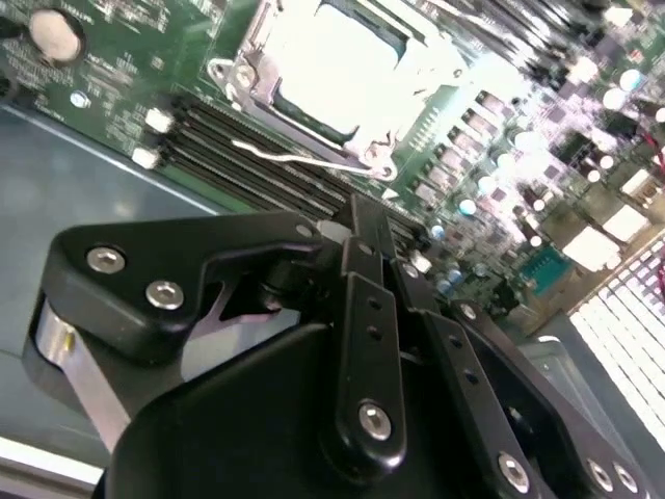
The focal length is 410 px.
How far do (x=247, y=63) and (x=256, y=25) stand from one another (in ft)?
0.054

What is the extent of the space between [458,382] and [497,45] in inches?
6.33

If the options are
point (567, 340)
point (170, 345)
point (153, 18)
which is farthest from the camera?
point (567, 340)

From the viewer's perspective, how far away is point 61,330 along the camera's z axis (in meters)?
0.074

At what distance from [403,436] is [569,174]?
19.9 centimetres

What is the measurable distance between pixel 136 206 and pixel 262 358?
0.146 m

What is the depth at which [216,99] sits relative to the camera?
0.197m

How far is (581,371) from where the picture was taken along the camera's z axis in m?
0.195

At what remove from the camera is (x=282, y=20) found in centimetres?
17.4

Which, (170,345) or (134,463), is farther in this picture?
(170,345)

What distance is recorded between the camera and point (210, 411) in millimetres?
62

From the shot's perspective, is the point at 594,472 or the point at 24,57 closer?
the point at 594,472

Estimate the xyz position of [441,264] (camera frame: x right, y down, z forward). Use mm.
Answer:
(65, 11, 245)

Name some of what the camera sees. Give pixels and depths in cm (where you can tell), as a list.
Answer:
- thin wire lever [282,156]
- cpu [338,57]: 17.9 cm

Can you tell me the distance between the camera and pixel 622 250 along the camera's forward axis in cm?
20.3

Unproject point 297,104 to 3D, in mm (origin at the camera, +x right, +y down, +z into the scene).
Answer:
(-16, -66, 191)

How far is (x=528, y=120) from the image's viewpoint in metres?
0.201

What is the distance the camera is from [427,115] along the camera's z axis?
0.200 meters
